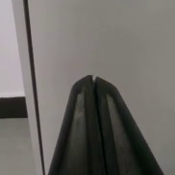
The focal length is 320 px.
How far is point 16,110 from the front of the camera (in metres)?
0.844

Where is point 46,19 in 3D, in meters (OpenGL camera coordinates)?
(-0.039, 0.063, -0.296)

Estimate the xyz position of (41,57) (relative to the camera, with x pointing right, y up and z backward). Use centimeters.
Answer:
(-4.8, 3.1, -32.8)

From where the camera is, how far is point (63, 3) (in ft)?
0.939

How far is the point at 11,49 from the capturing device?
0.708 metres

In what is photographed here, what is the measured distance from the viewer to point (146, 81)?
0.374 metres

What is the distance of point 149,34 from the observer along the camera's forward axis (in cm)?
32.5

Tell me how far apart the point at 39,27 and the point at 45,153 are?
0.700ft

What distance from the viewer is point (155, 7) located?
302mm

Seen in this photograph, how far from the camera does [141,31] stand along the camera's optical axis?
32.1 cm

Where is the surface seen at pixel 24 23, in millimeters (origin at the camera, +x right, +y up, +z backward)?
(-59, 59, -290)

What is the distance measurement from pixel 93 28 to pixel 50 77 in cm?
7.7

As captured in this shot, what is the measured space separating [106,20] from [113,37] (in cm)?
2.3

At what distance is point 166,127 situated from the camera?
1.462ft

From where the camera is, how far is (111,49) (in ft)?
1.094
